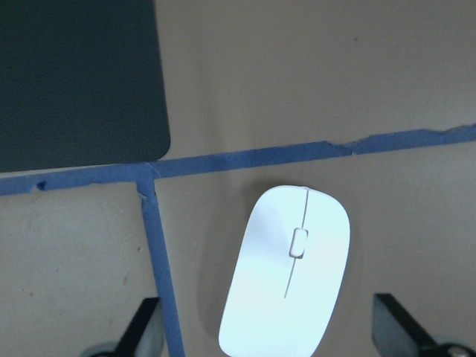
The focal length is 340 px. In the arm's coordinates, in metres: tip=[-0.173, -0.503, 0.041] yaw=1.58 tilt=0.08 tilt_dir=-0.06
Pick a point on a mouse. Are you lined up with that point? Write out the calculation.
Mouse: at (290, 267)
Where the gripper would land: (262, 277)
Offset right in the image ≈ 0.015 m
Offset up in the image ≈ 0.007 m
Image right, in the arm's axes = (cos(yaw), sin(yaw)) = (cos(1.58), sin(1.58)) = (-0.009, 1.000)
Image up, in the arm's axes = (-sin(yaw), cos(yaw)) = (-1.000, -0.009)
Move = offset right × image right + offset up × image up = 0.015 × (-0.009, 1.000) + 0.007 × (-1.000, -0.009) = (-0.007, 0.015) m
Target = tip + move = (-0.173, -0.503) + (-0.007, 0.015) = (-0.180, -0.488) m
Distance to move = √((-0.007)² + 0.015²) = 0.017 m
Lined up (within 0.02 m)? 0.017 < 0.02, so yes
